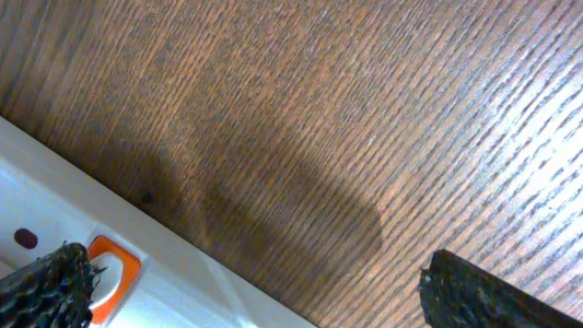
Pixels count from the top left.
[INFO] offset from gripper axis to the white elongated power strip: 7 centimeters left; 2 centimeters up
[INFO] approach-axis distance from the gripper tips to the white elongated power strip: 1 centimeter
